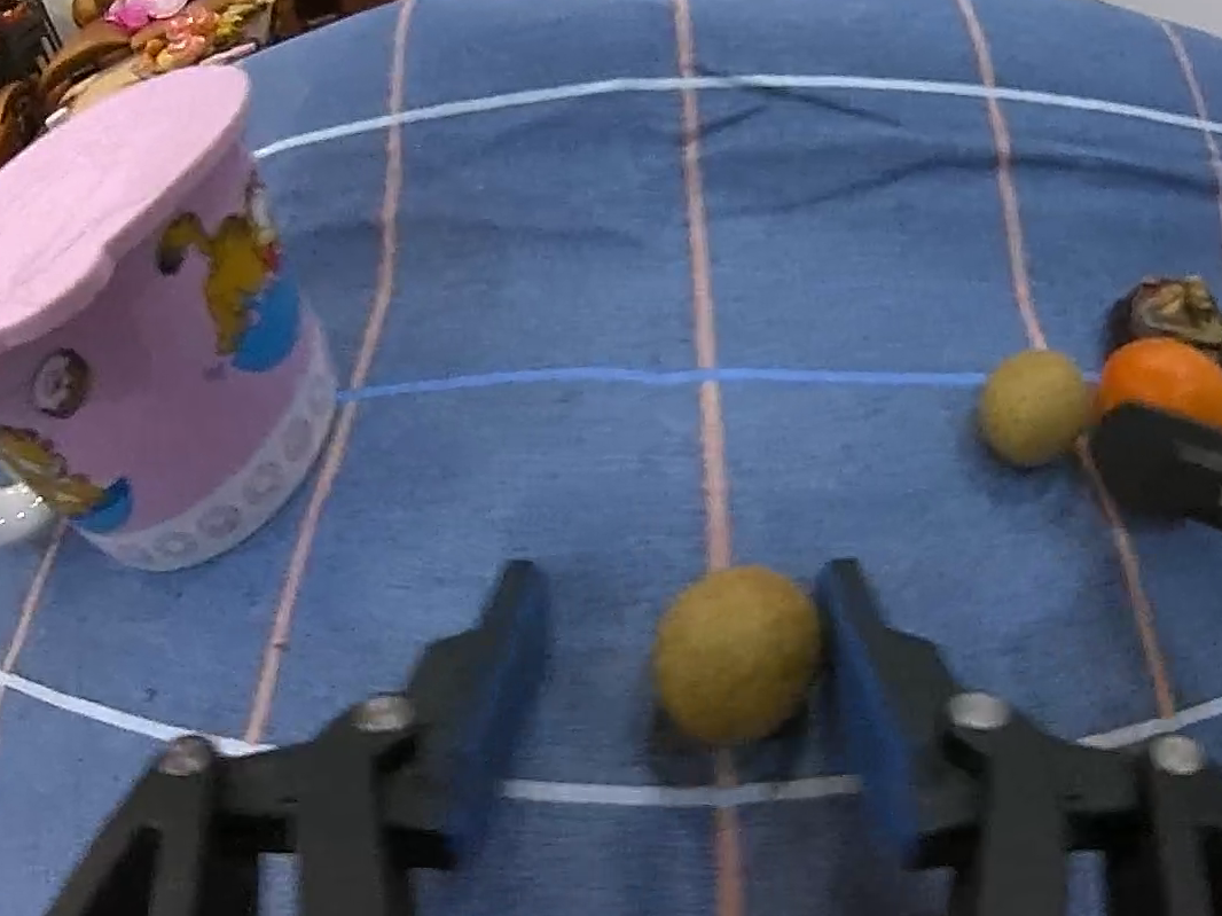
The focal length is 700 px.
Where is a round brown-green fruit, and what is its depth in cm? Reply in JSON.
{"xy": [739, 640], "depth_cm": 9.8}
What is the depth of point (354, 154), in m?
0.19
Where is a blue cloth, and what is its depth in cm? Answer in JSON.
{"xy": [523, 412], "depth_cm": 15.5}
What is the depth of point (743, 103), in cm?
18.3
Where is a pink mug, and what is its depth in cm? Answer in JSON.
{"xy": [109, 314], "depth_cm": 8.6}
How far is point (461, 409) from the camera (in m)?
0.16
